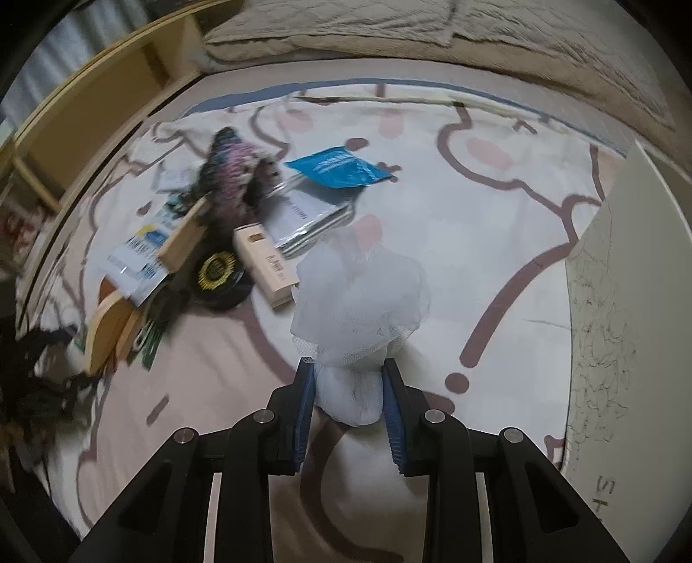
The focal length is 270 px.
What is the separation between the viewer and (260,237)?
0.168 meters

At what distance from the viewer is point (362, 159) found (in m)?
0.203

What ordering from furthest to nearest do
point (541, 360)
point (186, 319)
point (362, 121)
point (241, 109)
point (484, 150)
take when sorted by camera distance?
point (241, 109) → point (362, 121) → point (484, 150) → point (186, 319) → point (541, 360)

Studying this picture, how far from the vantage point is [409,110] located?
0.225 m

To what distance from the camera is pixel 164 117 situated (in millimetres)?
433

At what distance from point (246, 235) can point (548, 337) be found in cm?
20.5

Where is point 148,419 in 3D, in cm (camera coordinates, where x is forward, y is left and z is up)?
(14.5, 15.0, -8.7)

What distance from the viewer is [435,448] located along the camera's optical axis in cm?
6.7

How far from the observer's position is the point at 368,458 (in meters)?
0.122

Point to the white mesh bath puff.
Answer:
(361, 299)

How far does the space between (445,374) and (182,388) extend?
169mm

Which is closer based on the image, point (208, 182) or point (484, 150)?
point (208, 182)

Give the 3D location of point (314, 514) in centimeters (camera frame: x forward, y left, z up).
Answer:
(11.1, 1.9, -11.4)

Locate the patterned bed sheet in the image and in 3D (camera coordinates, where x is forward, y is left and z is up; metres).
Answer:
(498, 243), at (0.164, -0.103, 0.041)

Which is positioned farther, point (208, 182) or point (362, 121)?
point (362, 121)

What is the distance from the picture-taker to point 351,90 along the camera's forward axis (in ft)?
0.811

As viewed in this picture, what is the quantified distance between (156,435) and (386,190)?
0.254 metres

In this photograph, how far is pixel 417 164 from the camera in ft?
0.665

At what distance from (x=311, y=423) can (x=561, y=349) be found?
158 mm
